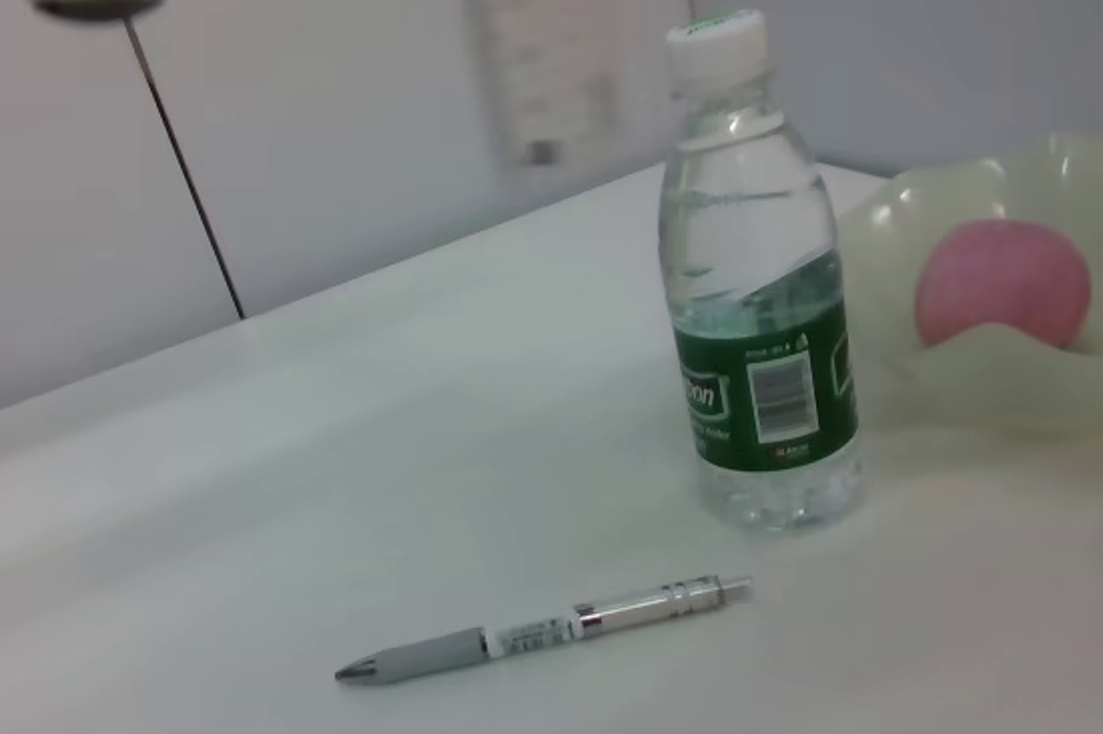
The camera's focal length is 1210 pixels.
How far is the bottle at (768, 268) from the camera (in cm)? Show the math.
Actual span: about 5.7 cm
Opposite edges: (666, 283), (838, 259)
Span in pixels = sqrt((838 - 666)^2 + (283 - 259)^2) = 174 px
Depth = focal length * actual span / span in pixels = 1210 * 5.7 / 174 = 39.6 cm
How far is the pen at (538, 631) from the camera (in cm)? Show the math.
Actual span: about 15.0 cm
Opposite edges: (335, 677), (751, 584)
Span in pixels = sqrt((751 - 335)^2 + (677 - 584)^2) = 426 px
Depth = focal length * actual span / span in pixels = 1210 * 15.0 / 426 = 42.6 cm
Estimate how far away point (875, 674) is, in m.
0.371
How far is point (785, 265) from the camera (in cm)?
39.7
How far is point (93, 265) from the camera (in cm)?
80.8
